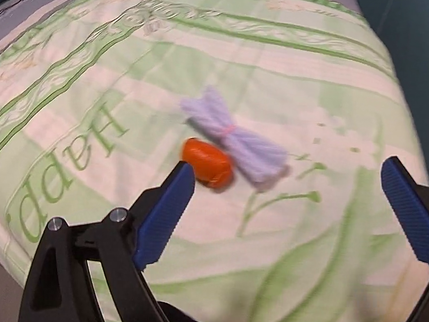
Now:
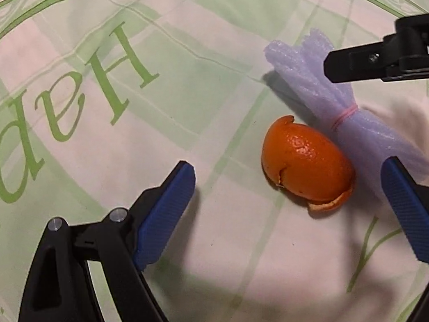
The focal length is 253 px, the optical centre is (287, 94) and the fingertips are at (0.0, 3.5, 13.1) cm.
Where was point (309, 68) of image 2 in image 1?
[205, 110]
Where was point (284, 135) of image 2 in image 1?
[186, 147]
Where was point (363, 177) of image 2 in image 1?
[239, 167]
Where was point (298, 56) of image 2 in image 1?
[200, 104]
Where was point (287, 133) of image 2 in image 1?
[188, 145]
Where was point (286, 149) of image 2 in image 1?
[191, 155]
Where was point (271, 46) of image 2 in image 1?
[183, 101]
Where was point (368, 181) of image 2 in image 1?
[246, 168]
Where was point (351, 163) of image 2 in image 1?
[230, 158]
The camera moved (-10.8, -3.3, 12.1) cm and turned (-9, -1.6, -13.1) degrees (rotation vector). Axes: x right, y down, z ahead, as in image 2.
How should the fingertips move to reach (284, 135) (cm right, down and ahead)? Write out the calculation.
Match in image 1: (186, 147)
Lens distortion: too large to triangulate
Estimated depth ≈ 14.3 cm
Right of the camera = (x − centre x) × depth ÷ focal length = (284 − 287) × 14.3 ÷ 253 = -0.2 cm
Down from the camera = (y − centre y) × depth ÷ focal length = (135 − 94) × 14.3 ÷ 253 = 2.3 cm
From the fingertips = (right, down, depth) − fingertips = (-0.2, 2.3, 14.3) − (0.0, 3.5, 13.1) = (-0.2, -1.2, 1.2) cm
Is that point where the fingertips would close? maybe
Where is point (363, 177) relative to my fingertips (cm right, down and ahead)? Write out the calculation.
Match in image 1: (239, 167)
Lens distortion: too large to triangulate
Estimated depth ≈ 16.3 cm
Right of the camera ≈ 5.3 cm
Down from the camera ≈ 5.8 cm
From the fingertips = (right, down, depth) − fingertips = (5.3, 5.8, 16.3) − (0.0, 3.5, 13.1) = (5.3, 2.3, 3.2) cm
Is that point where the fingertips would close? no
